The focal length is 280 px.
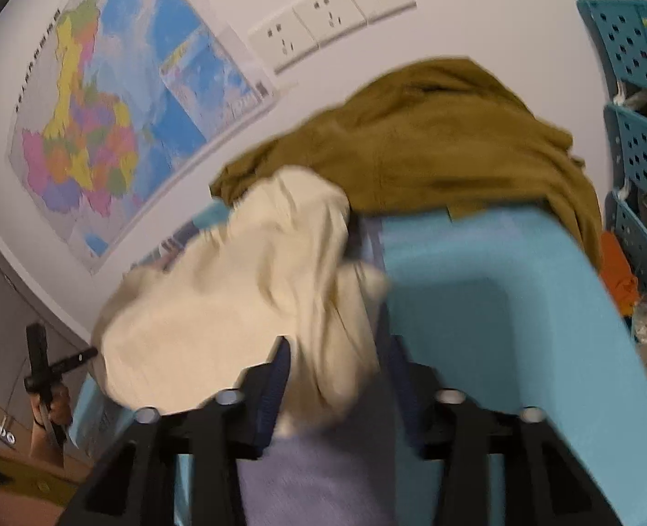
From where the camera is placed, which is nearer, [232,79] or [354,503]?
[354,503]

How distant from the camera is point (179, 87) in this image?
15.51 inches

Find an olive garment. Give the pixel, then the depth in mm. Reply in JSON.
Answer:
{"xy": [428, 151], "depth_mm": 204}

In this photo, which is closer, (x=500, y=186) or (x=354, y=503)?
(x=354, y=503)

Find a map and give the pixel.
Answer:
(106,128)

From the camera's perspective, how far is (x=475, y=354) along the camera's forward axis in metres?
0.137

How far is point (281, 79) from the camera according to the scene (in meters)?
0.374

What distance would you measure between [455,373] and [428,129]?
20.2cm

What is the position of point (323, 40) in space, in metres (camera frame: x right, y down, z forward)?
(-0.004, -0.322, 0.317)

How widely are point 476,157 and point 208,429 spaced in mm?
229

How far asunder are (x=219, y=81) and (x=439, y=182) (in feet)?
1.350

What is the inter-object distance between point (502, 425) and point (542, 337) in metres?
0.092

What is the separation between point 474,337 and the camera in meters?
0.143

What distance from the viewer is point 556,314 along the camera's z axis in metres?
0.121

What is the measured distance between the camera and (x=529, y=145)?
0.572 feet

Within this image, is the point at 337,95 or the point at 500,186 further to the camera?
the point at 337,95

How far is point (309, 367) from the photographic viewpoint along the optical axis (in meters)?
0.128

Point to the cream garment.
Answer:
(253, 289)

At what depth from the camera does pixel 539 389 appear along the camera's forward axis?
0.103 meters

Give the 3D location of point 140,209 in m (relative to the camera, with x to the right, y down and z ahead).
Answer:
(-0.445, -0.134, 0.579)
